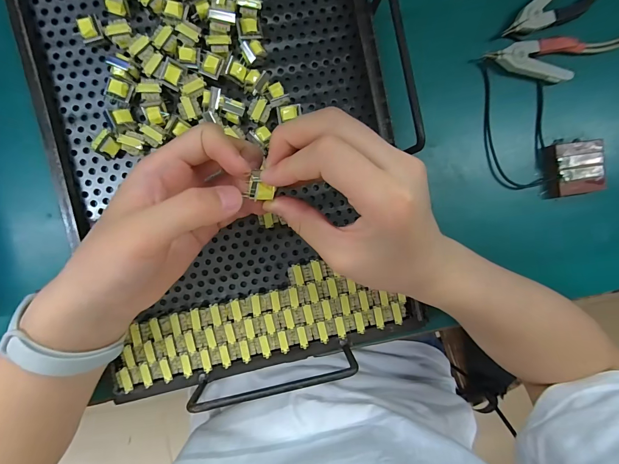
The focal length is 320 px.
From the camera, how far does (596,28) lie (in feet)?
0.983

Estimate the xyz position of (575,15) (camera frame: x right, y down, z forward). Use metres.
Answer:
(0.242, -0.197, 0.293)

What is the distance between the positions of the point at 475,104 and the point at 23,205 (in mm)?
465

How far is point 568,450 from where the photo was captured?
0.226 meters

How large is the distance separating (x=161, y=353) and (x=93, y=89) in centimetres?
22.3

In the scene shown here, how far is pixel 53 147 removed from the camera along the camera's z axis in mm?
252

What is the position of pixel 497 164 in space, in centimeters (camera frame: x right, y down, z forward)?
(17.6, -6.3, 30.0)

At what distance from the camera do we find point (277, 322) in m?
0.273

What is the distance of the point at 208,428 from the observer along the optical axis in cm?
37.2

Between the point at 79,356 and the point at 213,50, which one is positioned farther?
the point at 213,50

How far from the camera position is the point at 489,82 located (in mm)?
292

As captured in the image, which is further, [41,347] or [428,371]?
[428,371]

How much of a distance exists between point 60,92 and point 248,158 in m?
0.189

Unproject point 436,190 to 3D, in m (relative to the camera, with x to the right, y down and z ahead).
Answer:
(0.120, -0.039, 0.305)

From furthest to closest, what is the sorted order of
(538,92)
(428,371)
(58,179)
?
(428,371)
(538,92)
(58,179)

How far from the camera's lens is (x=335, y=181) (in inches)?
6.03

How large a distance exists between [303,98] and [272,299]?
174 mm

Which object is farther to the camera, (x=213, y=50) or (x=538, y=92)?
(x=538, y=92)

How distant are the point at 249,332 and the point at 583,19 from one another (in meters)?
0.413

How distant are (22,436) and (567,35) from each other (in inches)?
21.05

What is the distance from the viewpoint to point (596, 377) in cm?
26.0

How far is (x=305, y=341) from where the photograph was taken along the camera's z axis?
0.272 metres

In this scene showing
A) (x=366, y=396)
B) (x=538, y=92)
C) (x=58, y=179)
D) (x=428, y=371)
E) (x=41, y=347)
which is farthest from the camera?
(x=428, y=371)
